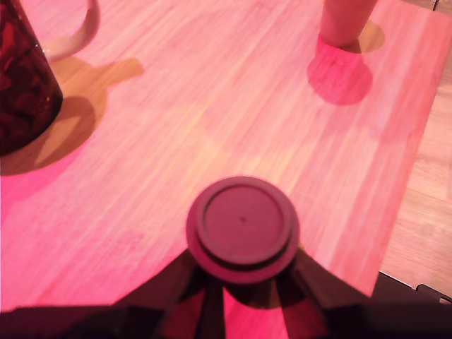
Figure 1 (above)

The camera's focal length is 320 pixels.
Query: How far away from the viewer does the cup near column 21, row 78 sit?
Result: 13.8 cm
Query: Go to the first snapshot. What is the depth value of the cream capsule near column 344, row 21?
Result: 18.2 cm
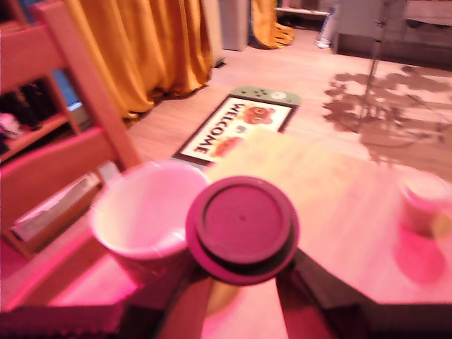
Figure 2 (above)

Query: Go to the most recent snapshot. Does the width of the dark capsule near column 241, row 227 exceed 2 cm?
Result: Yep
